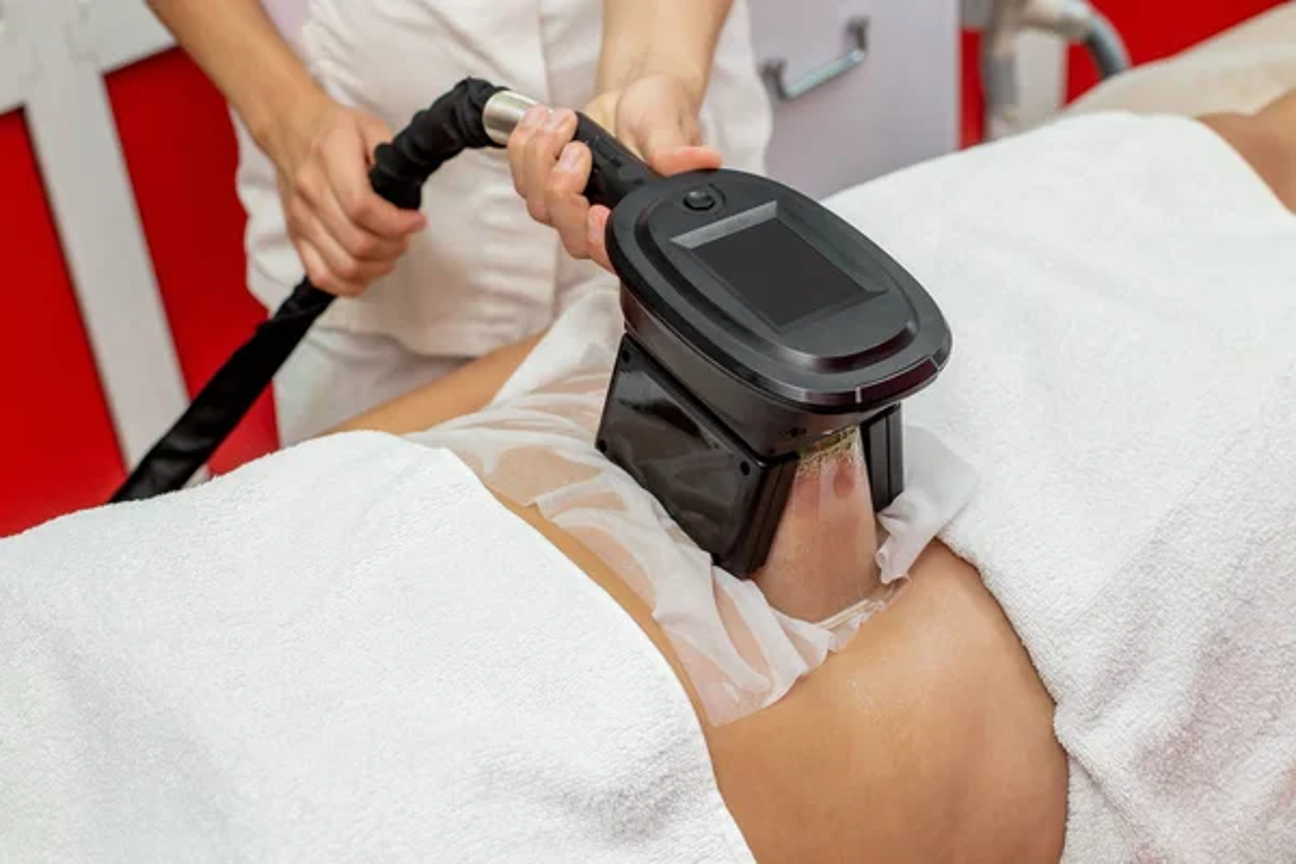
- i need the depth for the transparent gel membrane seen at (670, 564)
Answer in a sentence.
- It's 99.2 centimetres away.
